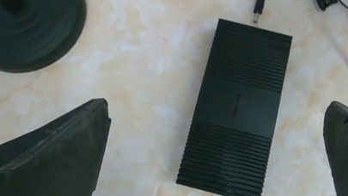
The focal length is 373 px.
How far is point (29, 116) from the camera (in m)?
0.313
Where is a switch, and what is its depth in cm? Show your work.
Location: (240, 109)
Edge pixels: (217, 193), (259, 28)
Apparent size = √((259 - 217)² + (193 - 28)²) = 170 px
True size ≈ 13.7 cm
Depth = focal length × true size / apparent size = 373 × 13.7 / 170 = 30.1 cm
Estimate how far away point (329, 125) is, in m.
0.141
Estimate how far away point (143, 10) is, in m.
0.346
